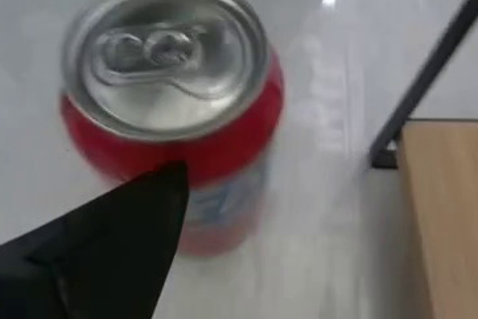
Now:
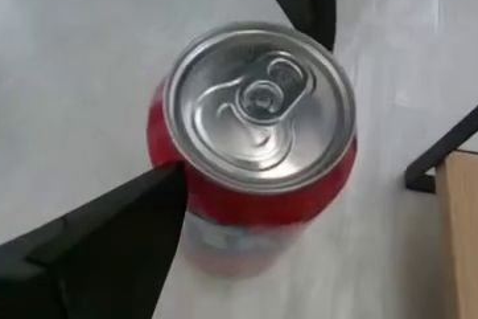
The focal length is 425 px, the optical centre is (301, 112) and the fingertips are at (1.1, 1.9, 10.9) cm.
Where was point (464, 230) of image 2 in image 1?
[427, 205]
